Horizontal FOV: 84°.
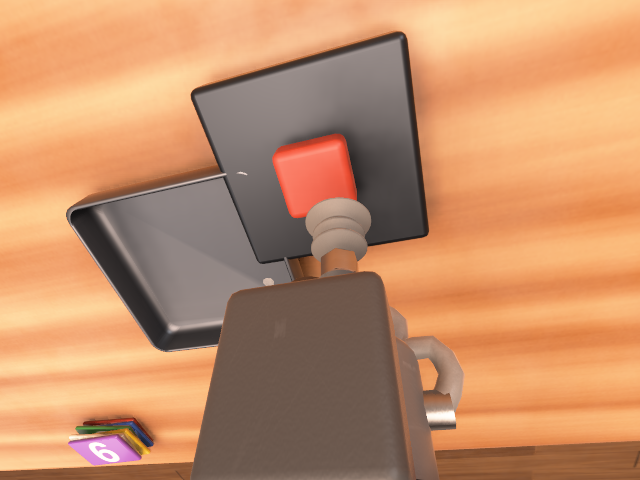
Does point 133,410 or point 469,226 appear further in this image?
point 133,410

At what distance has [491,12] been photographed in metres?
0.154

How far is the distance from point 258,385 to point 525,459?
6.695 feet

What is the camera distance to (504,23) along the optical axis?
6.15 inches

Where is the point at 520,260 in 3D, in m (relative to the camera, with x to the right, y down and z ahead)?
(0.123, 0.013, 0.217)

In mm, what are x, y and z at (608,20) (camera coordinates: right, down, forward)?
(124, -94, 152)

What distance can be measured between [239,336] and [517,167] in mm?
181

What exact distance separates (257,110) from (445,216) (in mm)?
120

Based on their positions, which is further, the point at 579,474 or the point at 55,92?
the point at 579,474

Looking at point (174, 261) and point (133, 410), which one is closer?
point (174, 261)

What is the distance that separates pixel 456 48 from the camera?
6.40 inches

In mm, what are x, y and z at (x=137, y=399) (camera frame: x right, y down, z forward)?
(-169, 148, 329)

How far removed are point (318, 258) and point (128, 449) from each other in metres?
0.329

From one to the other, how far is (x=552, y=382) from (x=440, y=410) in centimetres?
25.0

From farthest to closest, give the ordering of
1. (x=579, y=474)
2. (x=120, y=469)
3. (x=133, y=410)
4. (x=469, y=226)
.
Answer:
(x=120, y=469)
(x=579, y=474)
(x=133, y=410)
(x=469, y=226)

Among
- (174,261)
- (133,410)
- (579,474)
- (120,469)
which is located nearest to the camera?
(174,261)

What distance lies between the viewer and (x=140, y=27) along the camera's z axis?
169mm

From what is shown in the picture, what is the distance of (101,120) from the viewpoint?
19.5 centimetres

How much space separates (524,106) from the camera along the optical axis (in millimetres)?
173

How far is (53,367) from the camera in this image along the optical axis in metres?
0.315

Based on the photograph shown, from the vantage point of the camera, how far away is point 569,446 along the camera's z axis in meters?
1.519

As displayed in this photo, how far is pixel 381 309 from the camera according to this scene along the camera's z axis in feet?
0.200

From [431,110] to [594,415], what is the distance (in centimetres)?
28.5
